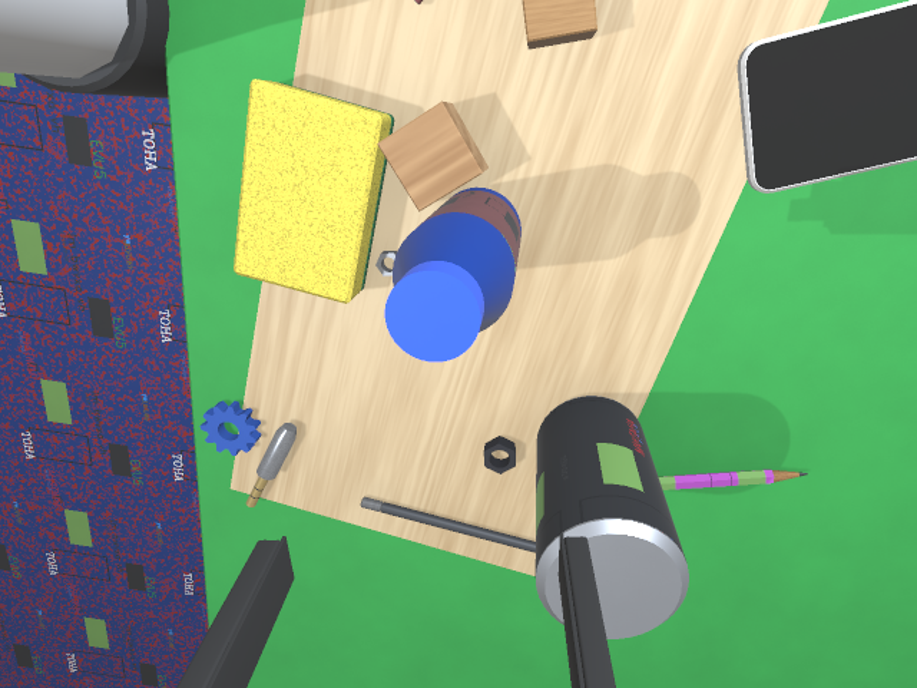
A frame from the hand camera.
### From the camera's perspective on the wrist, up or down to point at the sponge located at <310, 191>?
Up.

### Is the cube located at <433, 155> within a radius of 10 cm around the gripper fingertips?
No.

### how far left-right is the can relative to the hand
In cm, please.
5.9 cm to the right.

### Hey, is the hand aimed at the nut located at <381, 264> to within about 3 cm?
No.

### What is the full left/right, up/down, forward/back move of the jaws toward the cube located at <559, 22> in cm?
3.8 cm to the right, 10.2 cm up, 20.8 cm forward.

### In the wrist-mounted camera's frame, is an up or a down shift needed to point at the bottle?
Up.

